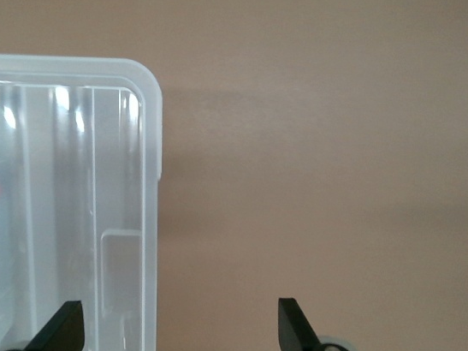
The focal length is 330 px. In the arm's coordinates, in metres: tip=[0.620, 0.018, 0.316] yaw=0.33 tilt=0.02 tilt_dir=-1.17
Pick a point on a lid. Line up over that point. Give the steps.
Lid: at (6, 122)
Going straight down, the gripper lands at: (193, 195)
Offset right in the image ~ -0.166 m
Offset up in the image ~ 0.099 m
Image right, in the arm's axes = (cos(yaw), sin(yaw)) = (cos(0.33), sin(0.33)) = (0.946, 0.324)
Image up, in the arm's axes = (-sin(yaw), cos(yaw)) = (-0.324, 0.946)
Move = offset right * image right + offset up * image up = -0.166 * (0.946, 0.324) + 0.099 * (-0.324, 0.946) = (-0.189, 0.040) m
Goal = tip + move = (0.620, 0.018) + (-0.189, 0.040) = (0.431, 0.058) m
Distance to move = sqrt((-0.189)**2 + 0.040**2) = 0.193 m
Lined up to begin with (within 0.02 m)? 0.193 >= 0.02, so no
